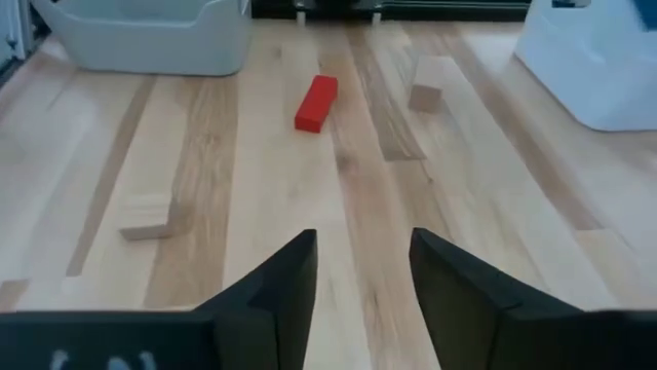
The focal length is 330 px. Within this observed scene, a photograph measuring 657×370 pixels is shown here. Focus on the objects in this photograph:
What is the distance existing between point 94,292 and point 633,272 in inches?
14.42

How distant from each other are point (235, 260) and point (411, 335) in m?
0.122

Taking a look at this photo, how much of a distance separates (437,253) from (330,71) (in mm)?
342

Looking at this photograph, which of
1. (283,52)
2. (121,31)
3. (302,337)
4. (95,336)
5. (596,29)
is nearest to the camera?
(95,336)

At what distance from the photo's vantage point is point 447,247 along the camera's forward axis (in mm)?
90

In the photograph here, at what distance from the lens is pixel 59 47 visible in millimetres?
378

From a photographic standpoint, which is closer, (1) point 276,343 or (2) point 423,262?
(1) point 276,343

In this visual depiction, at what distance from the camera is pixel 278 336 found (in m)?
0.062

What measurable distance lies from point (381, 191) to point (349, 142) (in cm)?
6.3

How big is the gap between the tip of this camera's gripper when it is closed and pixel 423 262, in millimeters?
22

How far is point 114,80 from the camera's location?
13.67 inches

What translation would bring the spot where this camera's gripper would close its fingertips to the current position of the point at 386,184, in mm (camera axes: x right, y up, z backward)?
(32, 22, -171)

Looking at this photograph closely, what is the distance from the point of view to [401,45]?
1.456ft

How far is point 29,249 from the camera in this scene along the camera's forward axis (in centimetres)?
21.9

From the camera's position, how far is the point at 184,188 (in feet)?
0.859

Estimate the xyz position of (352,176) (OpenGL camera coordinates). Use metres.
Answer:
(0.014, 0.010, -0.283)

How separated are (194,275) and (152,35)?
0.243 metres

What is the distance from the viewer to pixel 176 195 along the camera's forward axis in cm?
25.7

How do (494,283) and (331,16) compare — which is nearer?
(494,283)

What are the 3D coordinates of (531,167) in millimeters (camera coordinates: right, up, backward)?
(180, 20, -307)

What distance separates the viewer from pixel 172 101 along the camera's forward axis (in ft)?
1.090

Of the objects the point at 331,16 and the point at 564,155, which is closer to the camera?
the point at 564,155

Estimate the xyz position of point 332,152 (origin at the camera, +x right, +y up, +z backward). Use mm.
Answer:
(-3, 32, -301)

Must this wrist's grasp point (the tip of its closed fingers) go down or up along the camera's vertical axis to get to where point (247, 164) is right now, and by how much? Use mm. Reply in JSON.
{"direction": "up", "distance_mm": 38}

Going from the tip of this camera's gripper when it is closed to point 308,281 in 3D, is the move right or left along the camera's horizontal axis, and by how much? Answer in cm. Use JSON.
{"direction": "left", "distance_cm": 1.8}

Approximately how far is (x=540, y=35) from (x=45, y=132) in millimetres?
530

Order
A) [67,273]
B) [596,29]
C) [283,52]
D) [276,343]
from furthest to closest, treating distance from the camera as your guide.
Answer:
1. [596,29]
2. [283,52]
3. [67,273]
4. [276,343]
